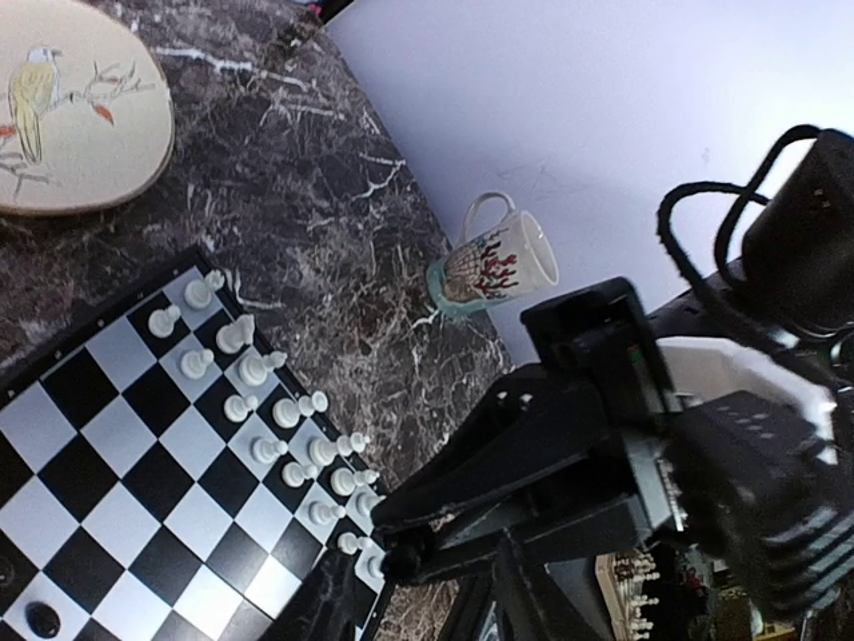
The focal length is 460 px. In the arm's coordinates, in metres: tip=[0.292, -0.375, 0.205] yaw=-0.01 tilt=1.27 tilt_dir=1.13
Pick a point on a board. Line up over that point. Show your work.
Board: at (147, 526)
Going straight down, the gripper lands at: (426, 565)
Error right in the image ≈ -0.002 m
Error up in the image ≈ 0.019 m
Image right, in the arm's axes = (cos(yaw), sin(yaw)) = (cos(-0.01), sin(-0.01)) = (1.000, -0.010)
Image up, in the arm's axes = (-sin(yaw), cos(yaw)) = (0.010, 1.000)
Move = error right × image right + error up × image up = -0.002 × (1.000, -0.010) + 0.019 × (0.010, 1.000) = (-0.002, 0.019) m
Goal = tip + move = (0.292, -0.375) + (-0.002, 0.019) = (0.290, -0.356) m
Distance to move = √((-0.002)² + 0.019²) = 0.019 m
Lined up before the move (within 0.02 m)? 0.019 < 0.02, so yes
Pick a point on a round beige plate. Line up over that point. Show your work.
Round beige plate: at (87, 119)
Going straight down, the gripper lands at: (426, 565)
Error right in the image ≈ -0.136 m
Error up in the image ≈ 0.237 m
Image right, in the arm's axes = (cos(yaw), sin(yaw)) = (cos(-0.01), sin(-0.01)) = (1.000, -0.010)
Image up, in the arm's axes = (-sin(yaw), cos(yaw)) = (0.010, 1.000)
Move = error right × image right + error up × image up = -0.136 × (1.000, -0.010) + 0.237 × (0.010, 1.000) = (-0.134, 0.238) m
Goal = tip + move = (0.292, -0.375) + (-0.134, 0.238) = (0.158, -0.137) m
Distance to move = √((-0.134)² + 0.238²) = 0.273 m
Lined up before the move (within 0.02 m)? 0.273 ≥ 0.02, so no
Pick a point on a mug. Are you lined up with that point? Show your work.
Mug: at (494, 267)
Going straight down, the gripper lands at: (426, 565)
Error right in the image ≈ 0.256 m
Error up in the image ≈ 0.330 m
Image right, in the arm's axes = (cos(yaw), sin(yaw)) = (cos(-0.01), sin(-0.01)) = (1.000, -0.010)
Image up, in the arm's axes = (-sin(yaw), cos(yaw)) = (0.010, 1.000)
Move = error right × image right + error up × image up = 0.256 × (1.000, -0.010) + 0.330 × (0.010, 1.000) = (0.259, 0.327) m
Goal = tip + move = (0.292, -0.375) + (0.259, 0.327) = (0.551, -0.048) m
Distance to move = √(0.259² + 0.327²) = 0.417 m
Lined up (within 0.02 m)? 0.417 ≥ 0.02, so no
